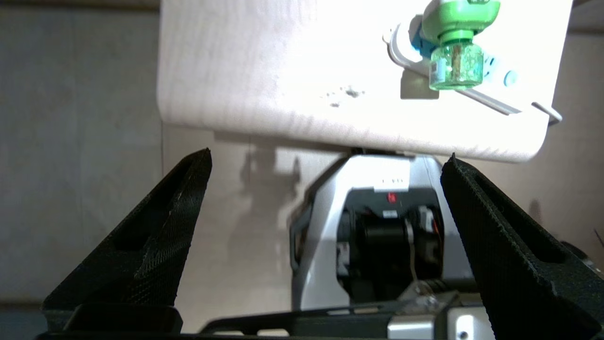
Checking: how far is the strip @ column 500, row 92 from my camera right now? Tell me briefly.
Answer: Maybe 348 millimeters.
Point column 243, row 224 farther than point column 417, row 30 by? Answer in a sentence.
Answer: It's 775 millimeters deeper.
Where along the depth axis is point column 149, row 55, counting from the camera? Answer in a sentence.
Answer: Point column 149, row 55 sits about 1023 millimeters away.
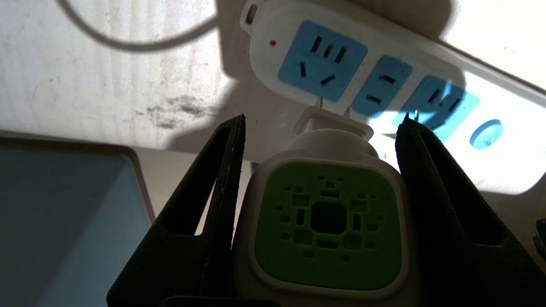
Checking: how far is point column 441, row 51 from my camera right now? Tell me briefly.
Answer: Maybe 177 millimeters.
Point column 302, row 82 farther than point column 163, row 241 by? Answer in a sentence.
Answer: It's 105 millimeters deeper.
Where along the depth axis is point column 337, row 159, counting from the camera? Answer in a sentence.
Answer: Point column 337, row 159 sits about 98 millimeters away.
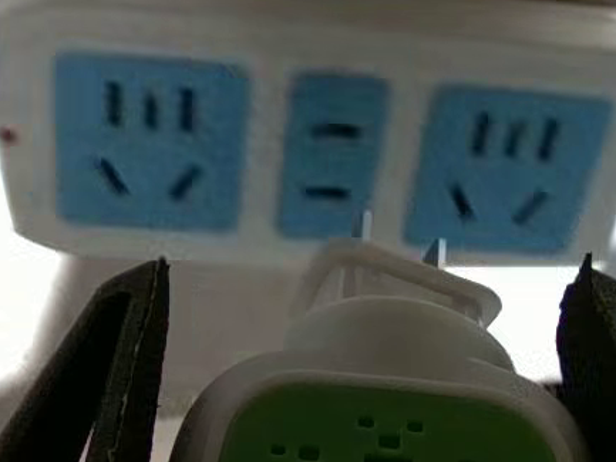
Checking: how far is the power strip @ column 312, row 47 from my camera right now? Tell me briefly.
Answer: Maybe 163 millimeters.
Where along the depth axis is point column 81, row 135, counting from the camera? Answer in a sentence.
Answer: Point column 81, row 135 sits about 170 millimeters away.
